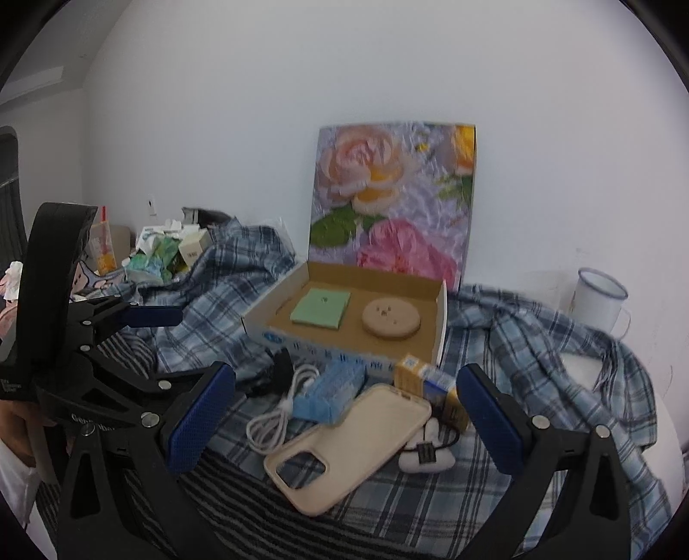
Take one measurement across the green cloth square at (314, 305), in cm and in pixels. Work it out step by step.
Physical size ≈ 7.3 cm
Edge pixels: (298, 303), (344, 311)
Apparent size = sqrt((344 - 298)^2 + (311 - 303)^2) = 47 px
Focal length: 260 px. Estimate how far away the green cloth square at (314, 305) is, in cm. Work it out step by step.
Distance = focal length * physical size / apparent size = 260 * 7.3 / 47 = 40.4 cm
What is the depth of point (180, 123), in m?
0.636
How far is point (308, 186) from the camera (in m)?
0.547
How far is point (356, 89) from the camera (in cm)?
40.7
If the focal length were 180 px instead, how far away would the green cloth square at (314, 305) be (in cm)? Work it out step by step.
Distance = focal length * physical size / apparent size = 180 * 7.3 / 47 = 28.0 cm
